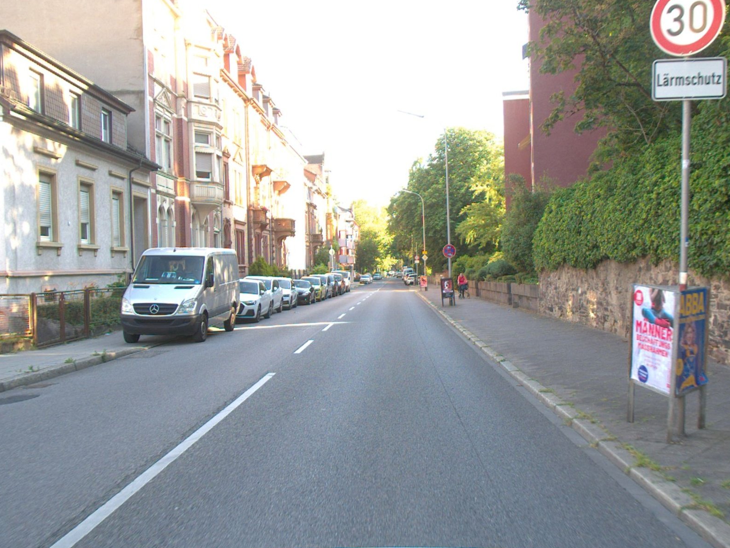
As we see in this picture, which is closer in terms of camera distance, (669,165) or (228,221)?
(669,165)

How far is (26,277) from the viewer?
2086cm

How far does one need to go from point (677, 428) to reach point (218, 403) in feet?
17.1

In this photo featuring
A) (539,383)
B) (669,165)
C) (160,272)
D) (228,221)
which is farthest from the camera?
(228,221)

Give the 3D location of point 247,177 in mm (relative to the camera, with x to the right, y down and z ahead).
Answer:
(-8177, -6396, 52219)

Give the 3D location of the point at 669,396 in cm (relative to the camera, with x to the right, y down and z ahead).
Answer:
(343, 131, 838)

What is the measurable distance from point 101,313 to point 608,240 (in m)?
14.1

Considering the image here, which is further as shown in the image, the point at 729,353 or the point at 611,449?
the point at 729,353

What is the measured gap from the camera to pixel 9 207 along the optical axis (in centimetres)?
2005

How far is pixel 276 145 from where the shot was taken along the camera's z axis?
65.0 meters

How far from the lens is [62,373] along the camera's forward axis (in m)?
13.1

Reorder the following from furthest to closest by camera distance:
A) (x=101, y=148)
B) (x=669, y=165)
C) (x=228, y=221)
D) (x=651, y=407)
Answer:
1. (x=228, y=221)
2. (x=101, y=148)
3. (x=669, y=165)
4. (x=651, y=407)

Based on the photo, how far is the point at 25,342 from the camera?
16355 millimetres

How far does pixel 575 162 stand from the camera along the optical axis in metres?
32.7

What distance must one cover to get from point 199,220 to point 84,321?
18652 millimetres

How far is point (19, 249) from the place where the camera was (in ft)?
67.6

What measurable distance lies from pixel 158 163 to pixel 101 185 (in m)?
7.23

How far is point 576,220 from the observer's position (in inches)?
695

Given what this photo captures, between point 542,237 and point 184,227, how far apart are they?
19519 millimetres

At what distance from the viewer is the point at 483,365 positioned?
1269cm

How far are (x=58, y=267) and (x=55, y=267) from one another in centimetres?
23

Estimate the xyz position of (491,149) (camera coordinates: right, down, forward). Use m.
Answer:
(13.05, -12.19, 76.70)

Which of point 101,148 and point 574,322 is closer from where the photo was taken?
point 574,322
